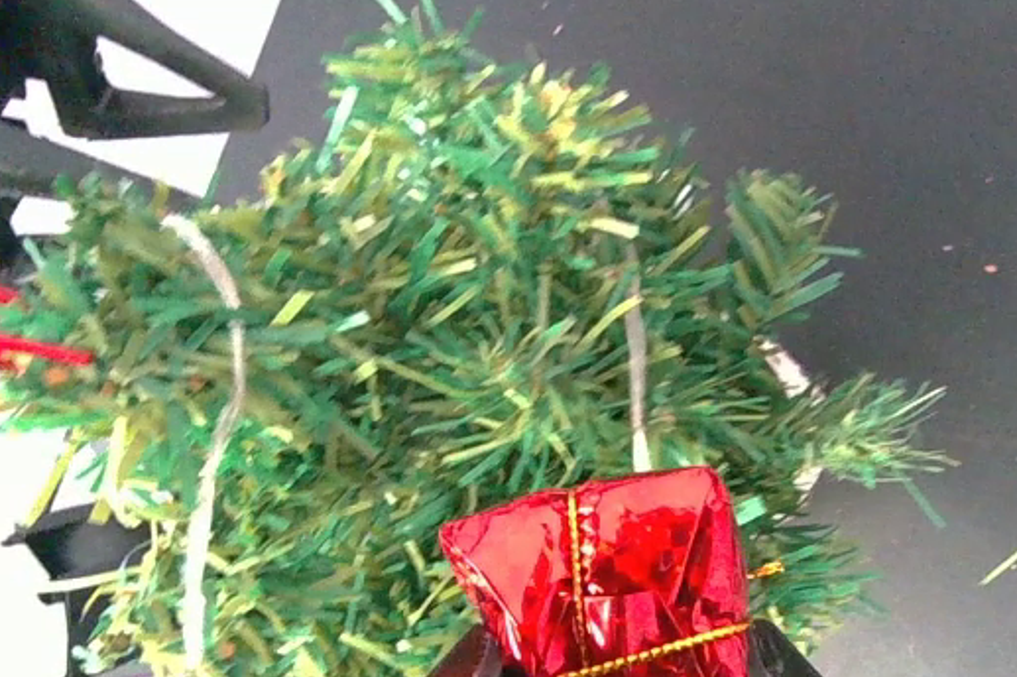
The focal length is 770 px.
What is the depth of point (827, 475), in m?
0.343
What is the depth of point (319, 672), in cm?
13.5
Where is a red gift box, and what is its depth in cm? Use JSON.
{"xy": [604, 587], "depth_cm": 8.3}
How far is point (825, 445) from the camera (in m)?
0.178
